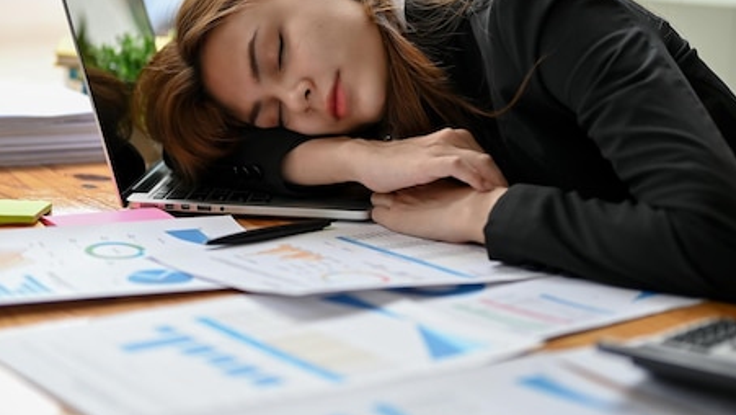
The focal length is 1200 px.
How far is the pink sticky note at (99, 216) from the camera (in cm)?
118.7
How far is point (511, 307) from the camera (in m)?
0.892
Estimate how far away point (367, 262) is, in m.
0.993
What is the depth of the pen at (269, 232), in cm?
109.7
